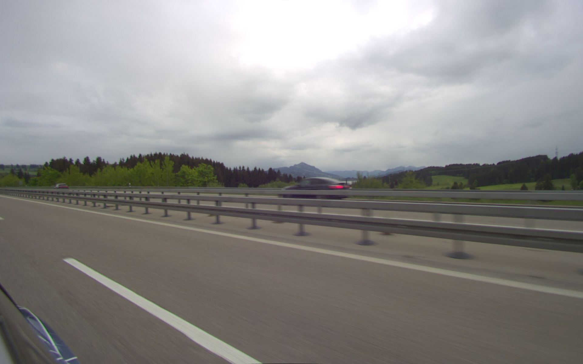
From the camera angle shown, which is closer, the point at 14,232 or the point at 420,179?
the point at 14,232

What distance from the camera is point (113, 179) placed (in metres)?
72.3

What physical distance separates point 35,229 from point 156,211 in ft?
19.2

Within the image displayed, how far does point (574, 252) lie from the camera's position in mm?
5631

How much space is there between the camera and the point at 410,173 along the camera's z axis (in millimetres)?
28574

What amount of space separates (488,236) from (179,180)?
60.8 meters

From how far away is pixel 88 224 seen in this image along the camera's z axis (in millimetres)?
11282

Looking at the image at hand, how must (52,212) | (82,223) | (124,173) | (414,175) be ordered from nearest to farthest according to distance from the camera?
(82,223) → (52,212) → (414,175) → (124,173)

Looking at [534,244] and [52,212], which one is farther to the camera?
[52,212]

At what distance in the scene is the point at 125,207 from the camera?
62.8ft

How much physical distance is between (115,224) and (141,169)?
5543 cm

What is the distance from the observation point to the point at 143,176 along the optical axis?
6168cm

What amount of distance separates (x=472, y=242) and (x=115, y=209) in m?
17.9

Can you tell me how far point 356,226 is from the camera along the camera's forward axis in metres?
7.04

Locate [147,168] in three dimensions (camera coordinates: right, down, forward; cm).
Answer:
(-2747, -246, 5965)

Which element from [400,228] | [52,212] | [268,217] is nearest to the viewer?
[400,228]

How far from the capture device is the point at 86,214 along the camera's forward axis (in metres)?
15.1

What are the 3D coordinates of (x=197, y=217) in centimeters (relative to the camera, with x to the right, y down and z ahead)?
(-379, 150, 1284)

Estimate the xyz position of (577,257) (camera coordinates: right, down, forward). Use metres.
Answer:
(5.15, 1.31, 5.37)

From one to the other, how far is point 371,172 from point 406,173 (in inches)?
142

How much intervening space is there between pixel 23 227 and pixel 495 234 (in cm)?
1448

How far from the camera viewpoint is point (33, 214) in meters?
15.7
